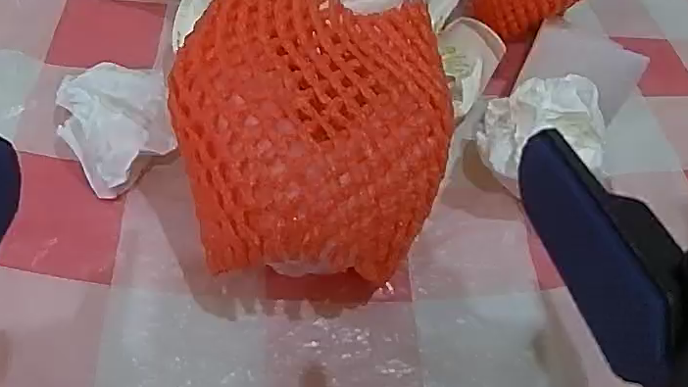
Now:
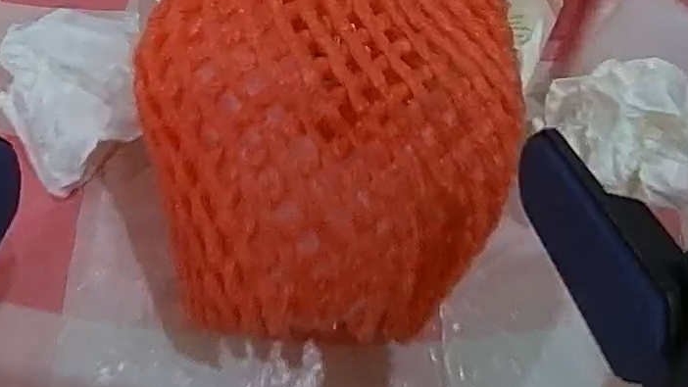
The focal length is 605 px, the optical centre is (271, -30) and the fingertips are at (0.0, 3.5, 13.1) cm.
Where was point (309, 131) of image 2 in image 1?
[290, 117]
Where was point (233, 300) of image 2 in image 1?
[244, 237]
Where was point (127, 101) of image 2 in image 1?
[161, 121]
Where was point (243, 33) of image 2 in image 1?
[243, 57]
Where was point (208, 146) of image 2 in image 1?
[222, 131]
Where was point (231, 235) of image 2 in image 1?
[242, 192]
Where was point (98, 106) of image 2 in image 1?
[138, 130]
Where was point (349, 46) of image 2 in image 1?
[316, 64]
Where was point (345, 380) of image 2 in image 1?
[334, 327]
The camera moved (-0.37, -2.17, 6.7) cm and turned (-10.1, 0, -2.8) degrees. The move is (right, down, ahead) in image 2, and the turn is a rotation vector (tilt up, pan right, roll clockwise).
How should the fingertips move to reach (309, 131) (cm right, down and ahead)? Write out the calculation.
Same point in image 1: (290, 117)
Lens distortion: small
Without the rotation = (290, 117) rotated by (10.1, 0, 2.8) degrees = (285, 8)
Parallax in y = 8 - 131 = -123 px
Pixels from centre = 8 - (-30) = 38 px
Depth = (focal length * move down - pixels from centre * move ahead) / parallax = (605 * (-2.17) - 38 * 6.7) / (-123) = (-1312.85 - 254.6) / (-123) = -1567.45 / (-123) = 12.7 cm
Right of the camera = (x - centre x) * depth / focal length = (309 - 271) * 12.7 / 605 = 0.8 cm
Down from the camera = (y - centre y) * depth / focal length = (131 - (-30)) * 12.7 / 605 = 3.4 cm
Offset = (right, down, depth) - fingertips = (0.8, 3.4, 12.7) - (0.0, 3.5, 13.1) = (0.8, -0.1, -0.4) cm
If I closed now, would that point be between the fingertips? yes
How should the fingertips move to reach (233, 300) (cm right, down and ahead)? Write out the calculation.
Same point in image 1: (244, 237)
Lens distortion: large, but it has little effect on this depth
Without the rotation = (244, 237) rotated by (10.1, 0, 2.8) degrees = (236, 116)
Parallax in y = 116 - 300 = -184 px
Pixels from centre = 116 - (-30) = 146 px
Depth = (focal length * move down - pixels from centre * move ahead) / parallax = (605 * (-2.17) - 146 * 6.7) / (-184) = (-1312.85 - 978.2) / (-184) = -2291.05 / (-184) = 12.5 cm
Right of the camera: about -0.9 cm
Down from the camera: about 7.7 cm
Offset = (right, down, depth) - fingertips = (-0.9, 7.7, 12.5) - (0.0, 3.5, 13.1) = (-0.9, 4.2, -0.6) cm
If I closed now, would that point be between the fingertips? no
